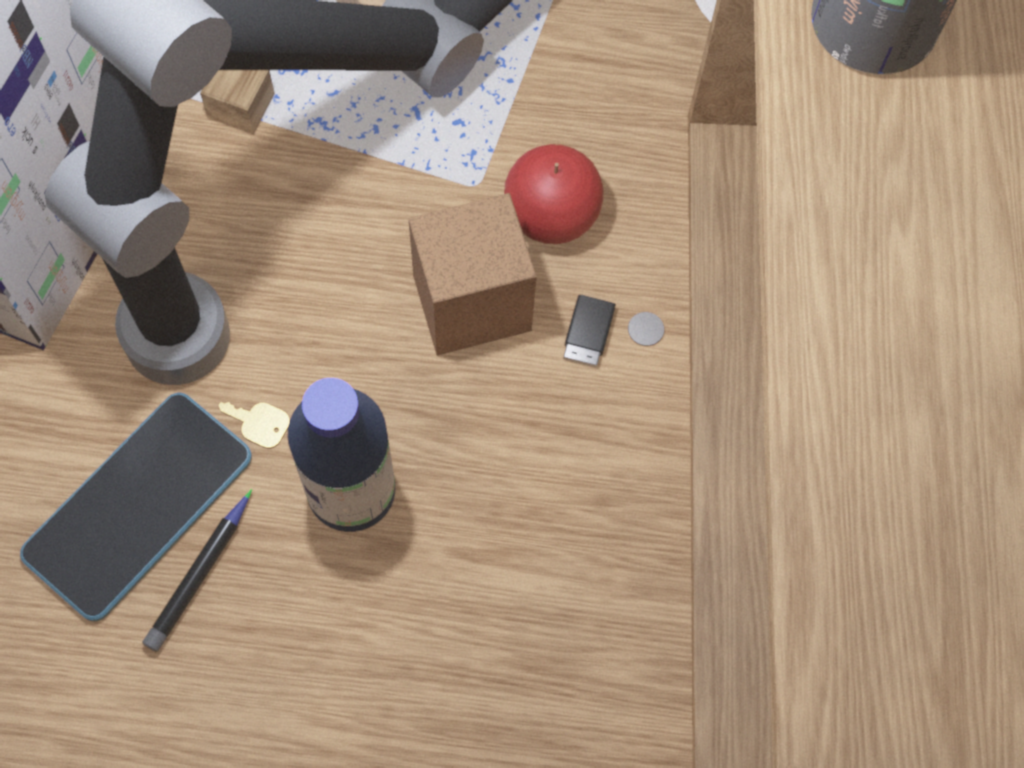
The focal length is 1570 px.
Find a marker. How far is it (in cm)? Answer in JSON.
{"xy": [195, 577], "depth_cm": 96.8}
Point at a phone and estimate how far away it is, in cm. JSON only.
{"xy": [135, 506], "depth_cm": 98.7}
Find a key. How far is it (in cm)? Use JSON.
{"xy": [260, 423], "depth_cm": 101.4}
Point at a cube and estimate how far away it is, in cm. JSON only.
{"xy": [238, 98], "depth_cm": 106.0}
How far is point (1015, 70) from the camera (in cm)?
80.0
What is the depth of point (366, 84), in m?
1.107
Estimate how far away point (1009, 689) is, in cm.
68.8
